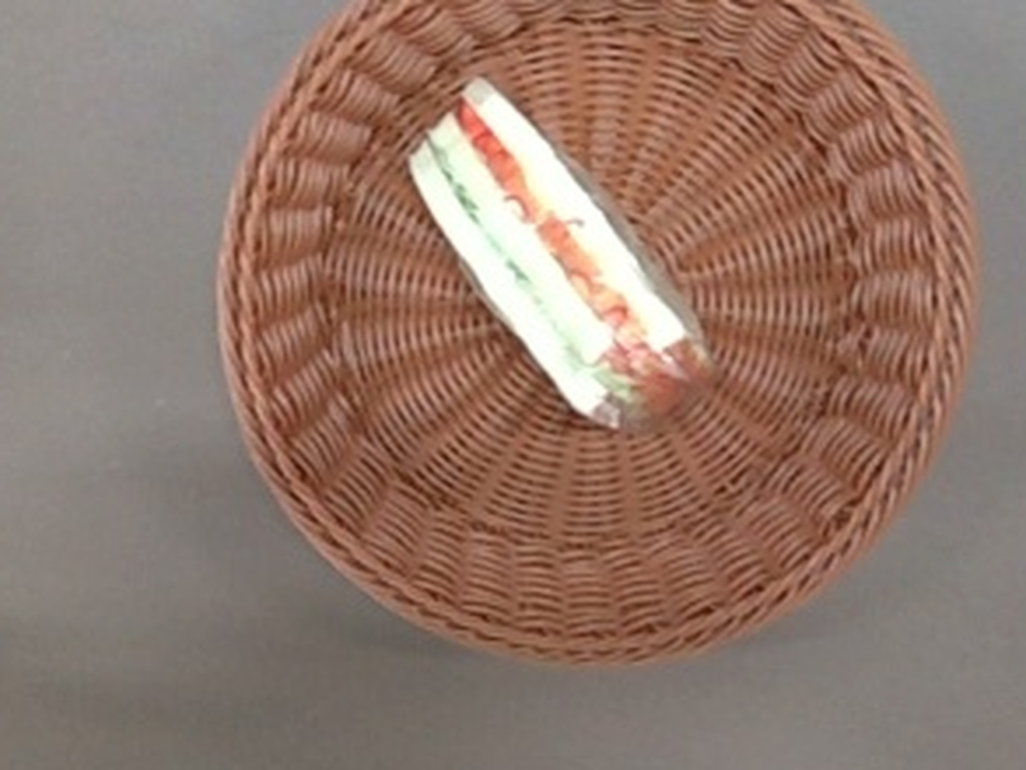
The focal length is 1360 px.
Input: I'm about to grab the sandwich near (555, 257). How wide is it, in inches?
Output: 2.1 in
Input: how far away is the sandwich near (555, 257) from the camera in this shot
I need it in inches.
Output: 18.9 in
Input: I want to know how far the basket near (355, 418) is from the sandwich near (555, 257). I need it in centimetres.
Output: 14.0 cm
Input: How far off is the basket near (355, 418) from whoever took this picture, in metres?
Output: 0.585 m
